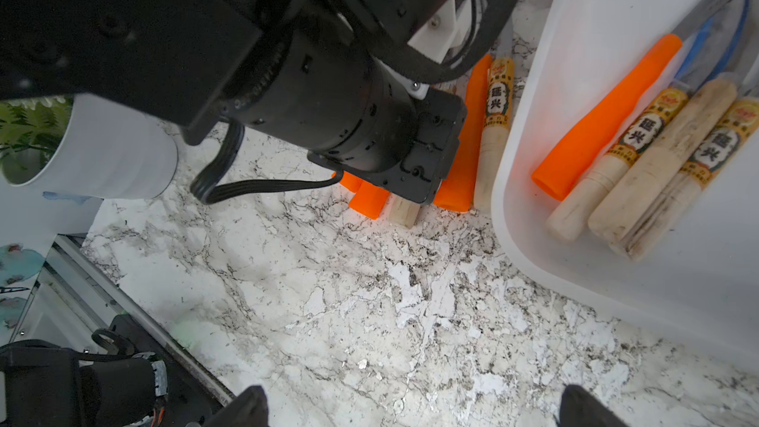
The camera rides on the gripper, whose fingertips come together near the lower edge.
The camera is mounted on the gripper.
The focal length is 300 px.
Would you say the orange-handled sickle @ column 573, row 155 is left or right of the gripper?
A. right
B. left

A

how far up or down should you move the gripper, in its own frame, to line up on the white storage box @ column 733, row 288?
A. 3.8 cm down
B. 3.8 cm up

A

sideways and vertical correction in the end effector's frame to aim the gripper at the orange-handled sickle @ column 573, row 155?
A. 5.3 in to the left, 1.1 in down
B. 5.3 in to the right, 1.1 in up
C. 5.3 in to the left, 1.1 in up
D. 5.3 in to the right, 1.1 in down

B

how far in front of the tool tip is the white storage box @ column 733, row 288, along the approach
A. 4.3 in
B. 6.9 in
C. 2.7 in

A

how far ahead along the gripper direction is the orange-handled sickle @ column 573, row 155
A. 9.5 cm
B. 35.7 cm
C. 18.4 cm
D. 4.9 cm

C

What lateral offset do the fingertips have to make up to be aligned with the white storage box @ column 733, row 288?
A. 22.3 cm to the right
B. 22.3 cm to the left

A

